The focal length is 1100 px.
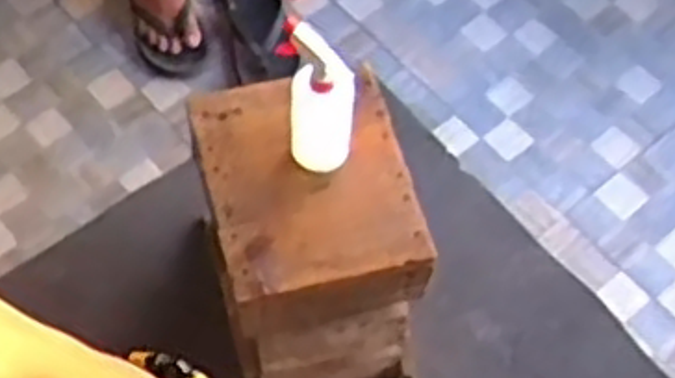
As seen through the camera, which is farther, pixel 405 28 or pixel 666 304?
pixel 405 28

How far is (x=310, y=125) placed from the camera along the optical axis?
4.505ft

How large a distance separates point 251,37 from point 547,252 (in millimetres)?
656

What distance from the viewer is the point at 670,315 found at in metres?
1.776

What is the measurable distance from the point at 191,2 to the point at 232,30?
21.9cm

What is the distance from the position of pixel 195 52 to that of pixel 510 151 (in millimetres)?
602

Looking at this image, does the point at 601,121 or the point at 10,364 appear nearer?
the point at 10,364

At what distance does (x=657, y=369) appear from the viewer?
5.595 feet

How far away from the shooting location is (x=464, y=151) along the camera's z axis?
1949 millimetres

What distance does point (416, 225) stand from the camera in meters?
1.382

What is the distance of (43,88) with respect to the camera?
79.60 inches

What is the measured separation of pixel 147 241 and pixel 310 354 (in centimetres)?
48.2

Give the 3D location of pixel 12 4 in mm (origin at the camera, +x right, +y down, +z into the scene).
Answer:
(-616, -349, 2081)

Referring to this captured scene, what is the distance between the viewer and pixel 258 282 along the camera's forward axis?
1.348 meters

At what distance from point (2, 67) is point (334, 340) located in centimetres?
91.9

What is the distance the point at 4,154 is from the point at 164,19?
40.8 cm

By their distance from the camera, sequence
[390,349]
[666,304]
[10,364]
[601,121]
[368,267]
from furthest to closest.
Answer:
1. [601,121]
2. [666,304]
3. [390,349]
4. [368,267]
5. [10,364]

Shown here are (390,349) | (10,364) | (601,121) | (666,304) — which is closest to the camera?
(10,364)

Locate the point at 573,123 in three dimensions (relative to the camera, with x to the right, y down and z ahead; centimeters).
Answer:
(42.2, -11.7, 197.3)

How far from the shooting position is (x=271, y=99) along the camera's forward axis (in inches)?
57.85

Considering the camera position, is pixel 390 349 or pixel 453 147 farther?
pixel 453 147

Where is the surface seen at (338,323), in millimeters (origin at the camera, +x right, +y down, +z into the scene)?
(1, 180, 1467)

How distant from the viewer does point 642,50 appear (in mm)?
2026
